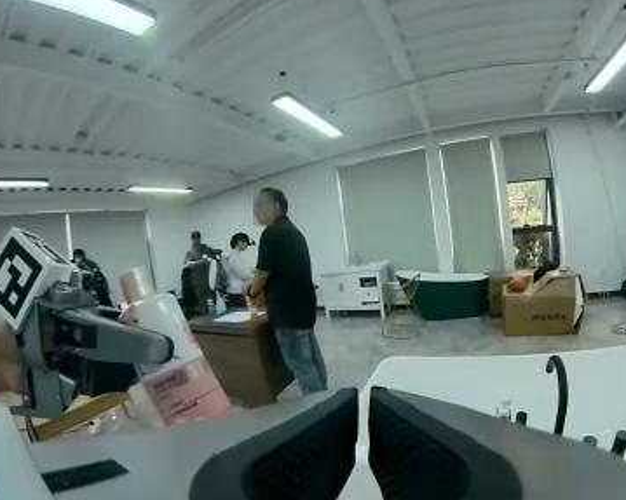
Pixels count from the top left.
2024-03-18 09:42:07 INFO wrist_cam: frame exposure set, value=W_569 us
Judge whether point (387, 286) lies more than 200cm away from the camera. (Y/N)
Y
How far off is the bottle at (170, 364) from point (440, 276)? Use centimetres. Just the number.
364
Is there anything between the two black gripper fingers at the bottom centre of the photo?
No, nothing is held there
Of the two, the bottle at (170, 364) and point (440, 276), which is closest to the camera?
bottle at (170, 364)
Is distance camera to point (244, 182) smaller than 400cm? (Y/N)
N
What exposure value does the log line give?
W_569 us
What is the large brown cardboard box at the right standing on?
The floor
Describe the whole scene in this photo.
A large white room with a metal ceiling and strip lights is seen past black gripper fingers, with a second gripper and a pink and white bottle at the left. A man in a dark shirt and jeans stands by a brown desk, and other people are further back. A dark green tub, a white cabinet and cardboard boxes are along the far side, below windows with blinds.
